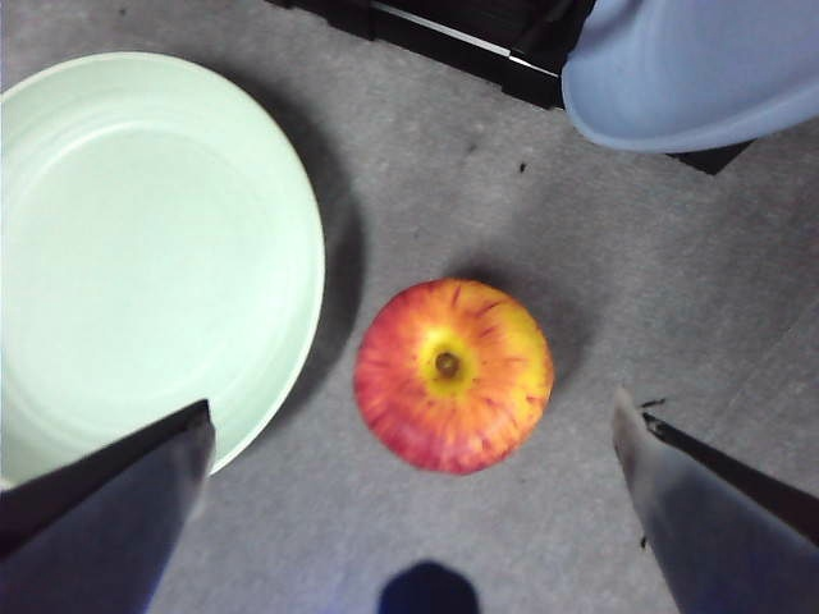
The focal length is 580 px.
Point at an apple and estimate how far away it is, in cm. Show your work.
Pixel: (453, 365)
Edge pixels: (399, 454), (507, 294)
Apparent size = √((507 − 399)² + (454 − 294)²) = 193 px
Physical size ≈ 6.6 cm
Depth = focal length × physical size ÷ apparent size = 580 × 6.6 ÷ 193 = 19.8 cm
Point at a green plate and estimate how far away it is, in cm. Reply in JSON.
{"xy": [163, 243], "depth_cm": 27.5}
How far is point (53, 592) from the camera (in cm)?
8.0
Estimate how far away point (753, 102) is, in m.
0.138
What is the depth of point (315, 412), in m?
0.261
